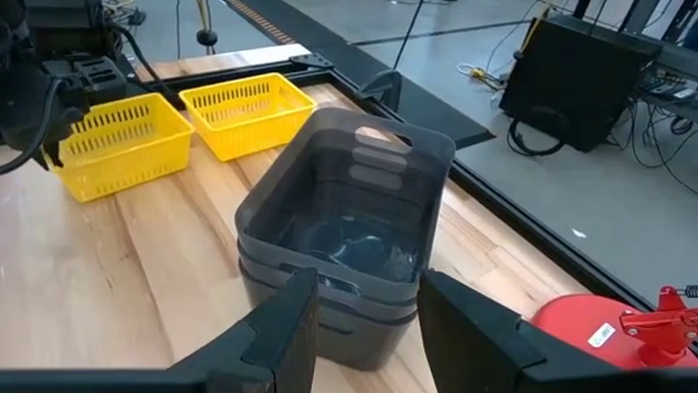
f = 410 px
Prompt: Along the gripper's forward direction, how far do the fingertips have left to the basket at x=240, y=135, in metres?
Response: 0.425 metres forward.

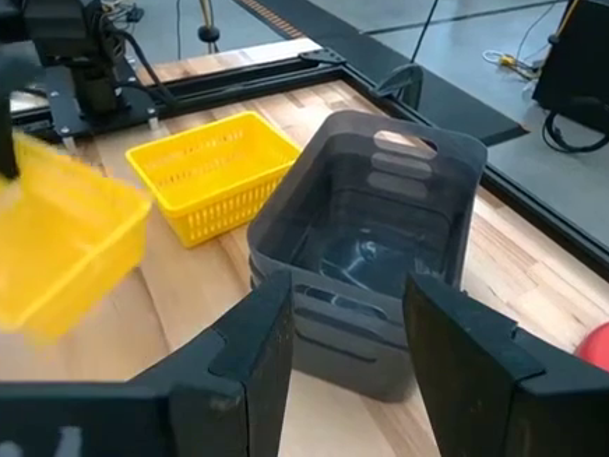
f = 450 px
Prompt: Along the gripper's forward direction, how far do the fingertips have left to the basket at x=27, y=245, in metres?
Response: 0.207 metres forward.

